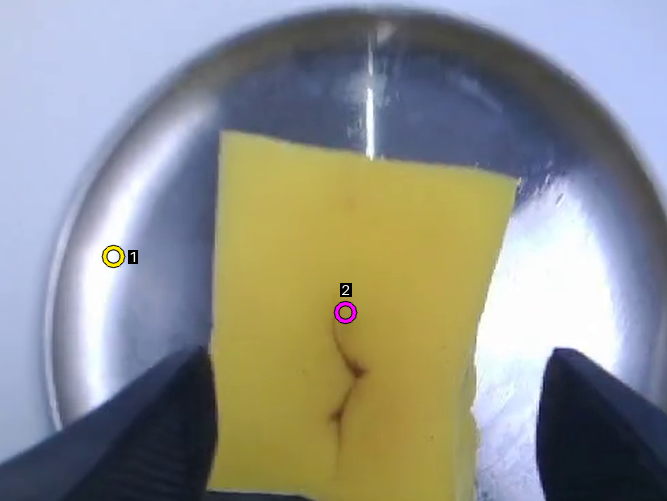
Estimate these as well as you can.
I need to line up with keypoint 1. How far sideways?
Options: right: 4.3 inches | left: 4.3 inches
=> left: 4.3 inches
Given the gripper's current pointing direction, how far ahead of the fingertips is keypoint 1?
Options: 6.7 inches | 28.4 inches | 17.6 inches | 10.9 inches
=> 6.7 inches
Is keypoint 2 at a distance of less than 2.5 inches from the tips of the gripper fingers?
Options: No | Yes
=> No
